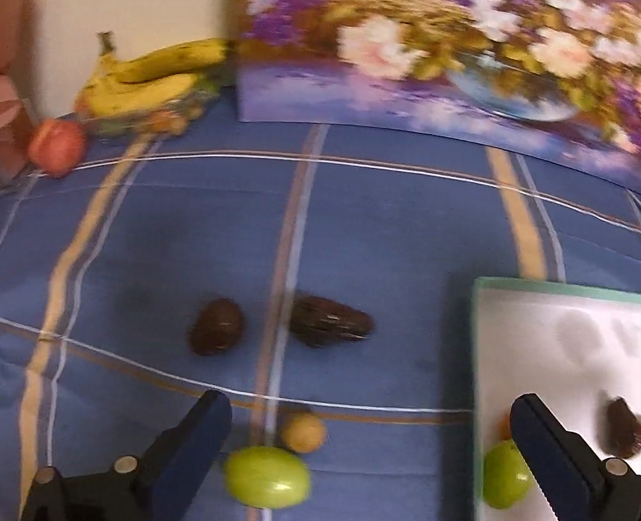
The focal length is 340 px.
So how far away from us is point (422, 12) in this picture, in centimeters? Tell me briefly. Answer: Looking through the camera, point (422, 12) is about 25.3 cm away.
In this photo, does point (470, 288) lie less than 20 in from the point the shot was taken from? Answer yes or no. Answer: Yes
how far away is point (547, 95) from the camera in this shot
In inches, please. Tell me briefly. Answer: Relative to the camera, point (547, 95) sits at a depth of 11.0 in.
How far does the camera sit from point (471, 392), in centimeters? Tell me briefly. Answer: Point (471, 392) lies at roughly 20.2 cm from the camera.
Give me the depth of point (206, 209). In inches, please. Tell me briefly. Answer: In camera coordinates, point (206, 209) has a depth of 11.4 in.
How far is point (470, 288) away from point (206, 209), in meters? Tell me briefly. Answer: From point (470, 288) to point (206, 209) it is 0.235 m.
